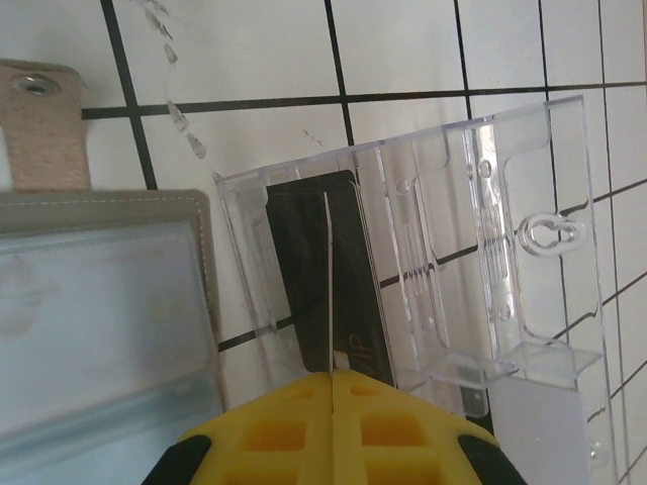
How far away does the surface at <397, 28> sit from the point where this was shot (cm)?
21.9 cm.

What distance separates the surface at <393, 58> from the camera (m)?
It's about 0.218 m away.

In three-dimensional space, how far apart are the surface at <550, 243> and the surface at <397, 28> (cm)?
It's about 20.8 cm.

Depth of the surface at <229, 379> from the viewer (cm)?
Approximately 17.3 cm.

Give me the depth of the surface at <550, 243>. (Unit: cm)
Depth: 31.7 cm.

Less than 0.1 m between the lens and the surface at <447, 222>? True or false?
false

